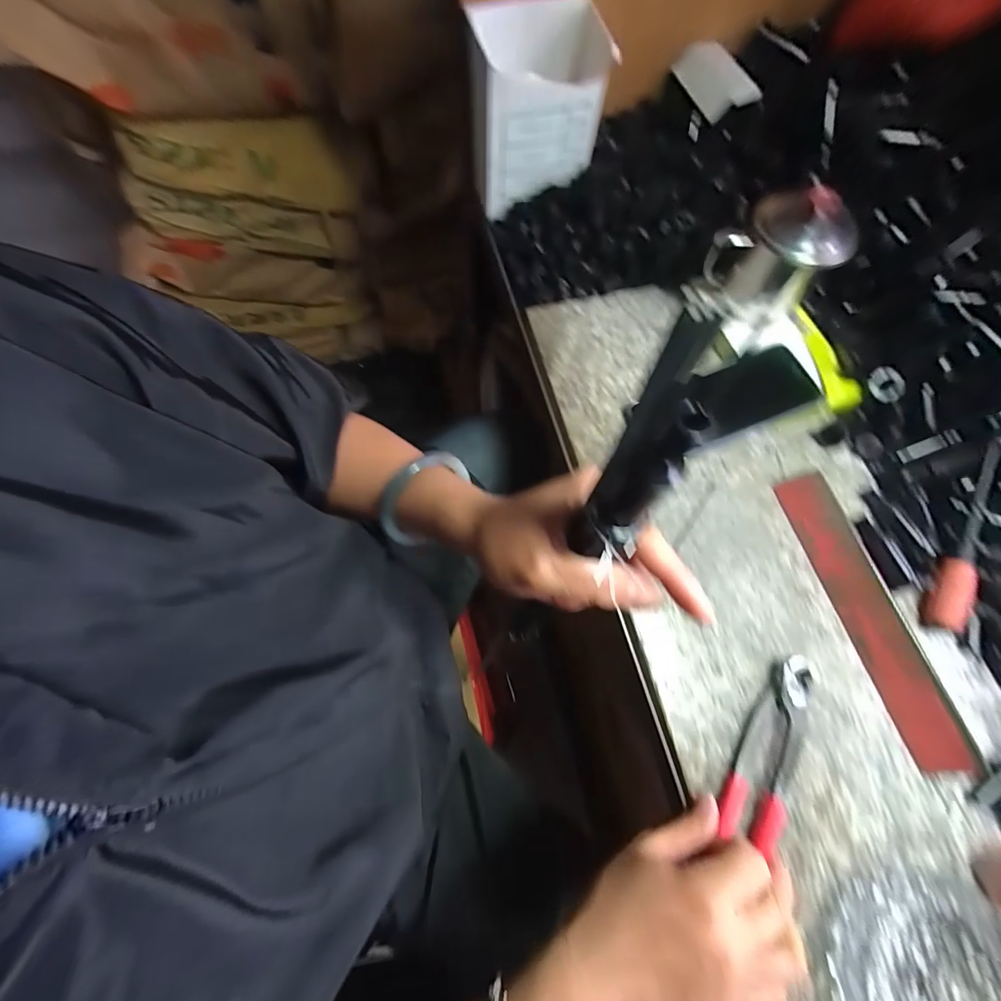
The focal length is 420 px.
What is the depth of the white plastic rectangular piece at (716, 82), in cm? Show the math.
Edge pixels: (692, 45), (739, 108)
True span ~ 8.3 cm
Span in pixels = sqrt((739 - 692)**2 + (108 - 45)**2) = 79 px
Distance = focal length * true span / span in pixels = 420 * 8.3 / 79 = 44.1 cm
